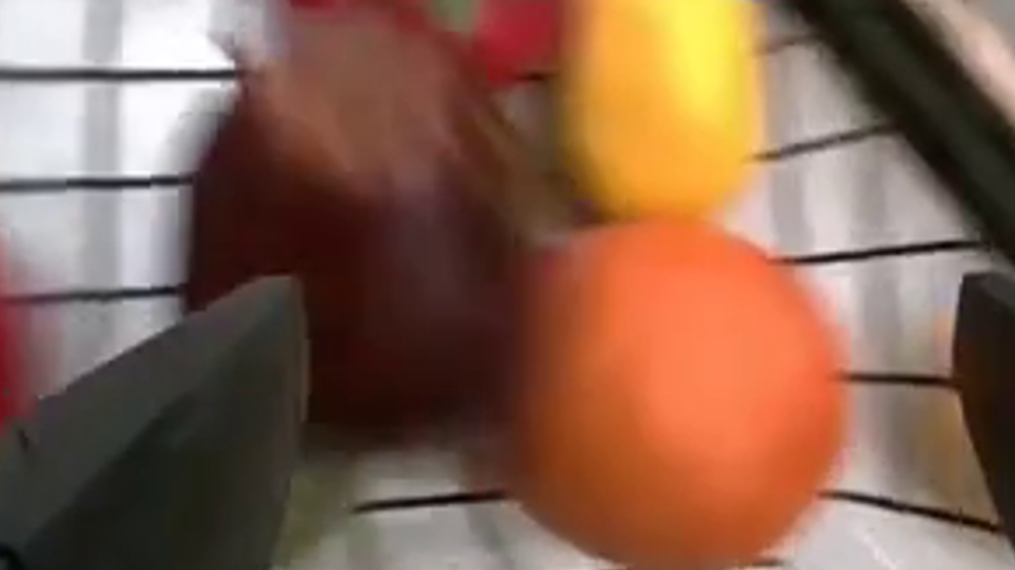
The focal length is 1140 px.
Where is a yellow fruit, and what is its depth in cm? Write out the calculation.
Pixel: (666, 47)
Endpoints: (565, 82), (761, 82)
Span in the image = 761 - 565 = 196 px
True span ≈ 4.4 cm
Distance from the camera = focal length * true span / span in the image = 1140 * 4.4 / 196 = 25.6 cm
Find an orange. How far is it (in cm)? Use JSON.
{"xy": [680, 414], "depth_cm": 21.4}
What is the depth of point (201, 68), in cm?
27.0
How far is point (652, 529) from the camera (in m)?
0.218
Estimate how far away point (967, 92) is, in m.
0.308
